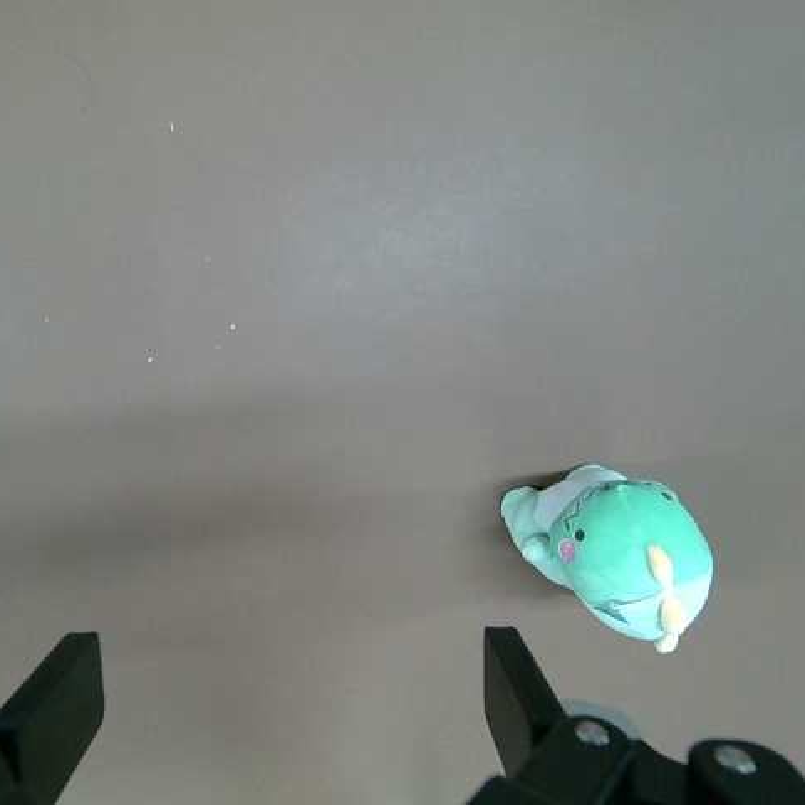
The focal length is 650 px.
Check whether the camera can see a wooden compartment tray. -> no
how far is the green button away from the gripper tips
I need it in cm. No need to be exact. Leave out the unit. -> green button not visible
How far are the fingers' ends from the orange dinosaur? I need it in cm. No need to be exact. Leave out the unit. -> not in view
